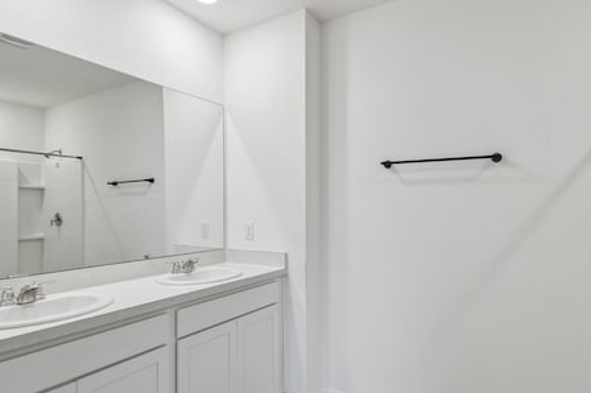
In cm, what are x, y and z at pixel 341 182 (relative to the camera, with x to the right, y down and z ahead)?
(29, -8, 245)

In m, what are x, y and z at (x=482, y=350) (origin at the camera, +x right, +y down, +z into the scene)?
(0.97, 0.80, 1.97)

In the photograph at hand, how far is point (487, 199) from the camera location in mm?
1969

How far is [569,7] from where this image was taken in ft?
5.94

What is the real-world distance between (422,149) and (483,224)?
1.72 ft

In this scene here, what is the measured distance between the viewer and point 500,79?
1.96 meters

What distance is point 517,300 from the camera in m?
1.89

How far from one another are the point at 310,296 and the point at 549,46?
72.1 inches

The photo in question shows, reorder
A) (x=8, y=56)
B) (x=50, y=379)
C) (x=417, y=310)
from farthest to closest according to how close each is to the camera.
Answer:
1. (x=417, y=310)
2. (x=8, y=56)
3. (x=50, y=379)

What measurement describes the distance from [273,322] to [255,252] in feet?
1.52

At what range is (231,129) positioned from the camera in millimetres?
2674

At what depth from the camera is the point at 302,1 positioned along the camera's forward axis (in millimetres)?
2322

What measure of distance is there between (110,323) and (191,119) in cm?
143

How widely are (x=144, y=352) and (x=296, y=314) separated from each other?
987 mm

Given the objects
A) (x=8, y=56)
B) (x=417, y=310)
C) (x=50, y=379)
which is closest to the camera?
(x=50, y=379)

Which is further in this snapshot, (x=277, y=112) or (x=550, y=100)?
(x=277, y=112)

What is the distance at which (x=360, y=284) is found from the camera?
235cm

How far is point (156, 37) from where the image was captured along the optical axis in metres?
2.29

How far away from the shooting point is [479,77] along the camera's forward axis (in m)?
2.02

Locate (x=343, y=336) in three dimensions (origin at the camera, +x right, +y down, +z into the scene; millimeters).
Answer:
(306, 883, 2405)

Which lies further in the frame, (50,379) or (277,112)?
(277,112)

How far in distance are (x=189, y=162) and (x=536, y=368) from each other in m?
2.25

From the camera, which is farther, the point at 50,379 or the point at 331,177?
the point at 331,177
